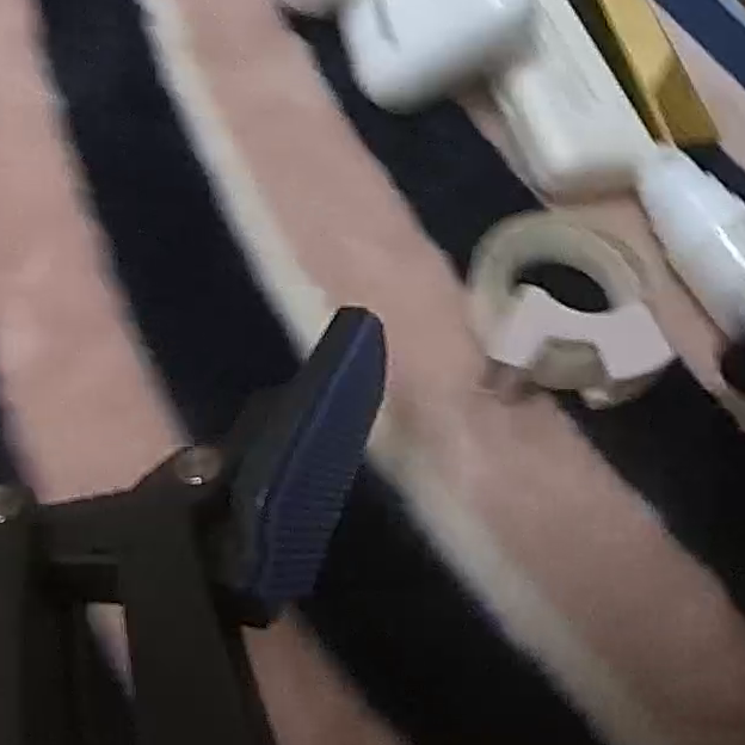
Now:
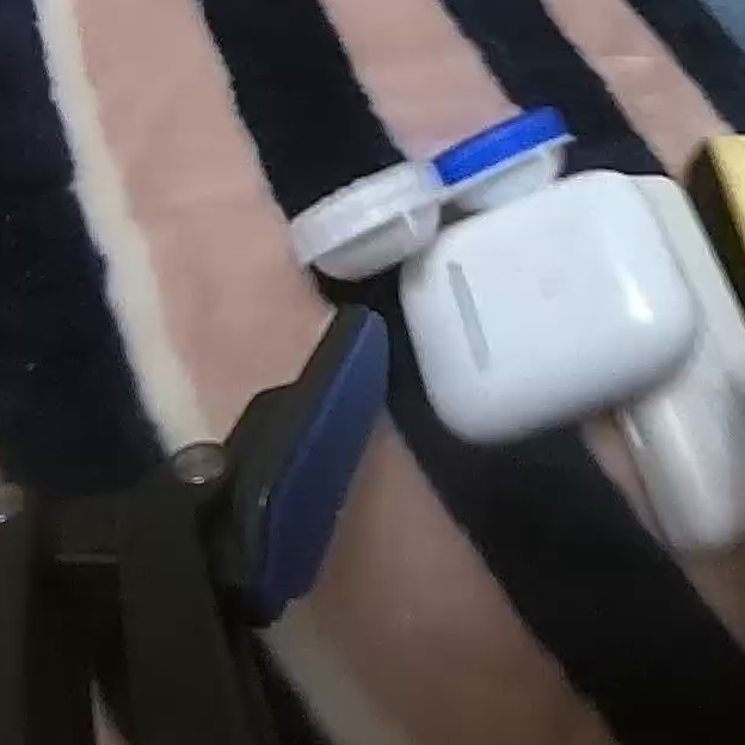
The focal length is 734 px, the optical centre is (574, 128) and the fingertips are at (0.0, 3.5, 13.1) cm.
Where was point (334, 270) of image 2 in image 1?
[298, 5]
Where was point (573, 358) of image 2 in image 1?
[452, 34]
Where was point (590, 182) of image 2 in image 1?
out of view
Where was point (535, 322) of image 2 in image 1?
[427, 16]
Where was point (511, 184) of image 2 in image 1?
out of view
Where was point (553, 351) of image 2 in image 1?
[438, 32]
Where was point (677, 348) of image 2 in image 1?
[520, 20]
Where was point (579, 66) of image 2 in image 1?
out of view
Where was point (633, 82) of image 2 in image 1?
out of view
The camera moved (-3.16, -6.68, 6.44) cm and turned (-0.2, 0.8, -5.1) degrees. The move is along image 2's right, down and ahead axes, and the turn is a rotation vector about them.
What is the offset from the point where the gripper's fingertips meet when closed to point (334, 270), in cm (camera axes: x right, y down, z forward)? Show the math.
Match in image 1: (298, 5)
Lens distortion: large, but it mostly cancels out here
Corrected for the turn = (298, 5) rotated by (0.2, -0.8, 5.1) degrees = (298, -23)
Disparity in y = -23 - 270 = -293 px
Pixels from centre = -23 - 128 = -151 px
Depth = (focal length * move down - pixels from centre * move ahead) / disparity = (734 * (-6.68) - (-151) * 6.44) / (-293) = (-4903.12 - (-972.44)) / (-293) = -3930.68 / (-293) = 13.4 cm
Right of the camera ~ -4.6 cm
Down from the camera ~ 2.7 cm
From the fingertips = (right, down, depth) - fingertips = (-4.6, 2.7, 13.4) - (0.0, 3.5, 13.1) = (-4.6, -0.8, 0.3) cm
Is that point where the fingertips would close? maybe
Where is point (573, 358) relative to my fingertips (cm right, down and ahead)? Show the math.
Match in image 1: (452, 34)
Lens distortion: small
Corrected for the turn = (452, 34) rotated by (0.2, -0.8, 5.1) degrees = (450, 20)
Disparity in y = 20 - 358 = -338 px
Pixels from centre = 20 - 128 = -108 px
Depth = (focal length * move down - pixels from centre * move ahead) / disparity = (734 * (-6.68) - (-108) * 6.44) / (-338) = (-4903.12 - (-695.52)) / (-338) = -4207.6 / (-338) = 12.4 cm
Right of the camera = (x - centre x) * depth / focal length = (573 - 574) * 12.4 / 734 = 0.0 cm
Down from the camera = (y - centre y) * depth / focal length = (358 - 128) * 12.4 / 734 = 3.9 cm
From the fingertips = (right, down, depth) - fingertips = (0.0, 3.9, 12.4) - (0.0, 3.5, 13.1) = (0.0, 0.4, -0.7) cm
Is that point where the fingertips would close? yes
